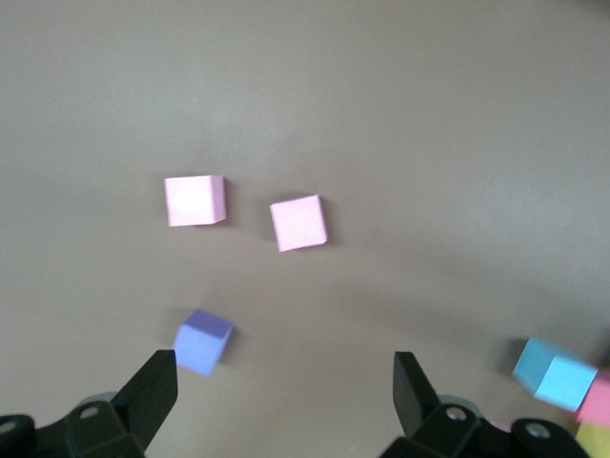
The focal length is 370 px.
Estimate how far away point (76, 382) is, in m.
0.59
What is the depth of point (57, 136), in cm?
53.7
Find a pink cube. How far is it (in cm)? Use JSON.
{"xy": [594, 410], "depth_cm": 48.9}
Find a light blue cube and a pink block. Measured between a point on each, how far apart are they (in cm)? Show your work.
Light blue cube: pixel (558, 379), depth ≈ 48.3 cm
Pink block: pixel (299, 226), depth ≈ 47.8 cm
Difference across the image ≈ 39.5 cm
Depth difference = 48.3 − 47.8 = 0.5 cm
Distance = √(difference across the image² + depth difference²) = √(39.5² + 0.5²) = 39.5 cm
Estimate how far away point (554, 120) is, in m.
0.50
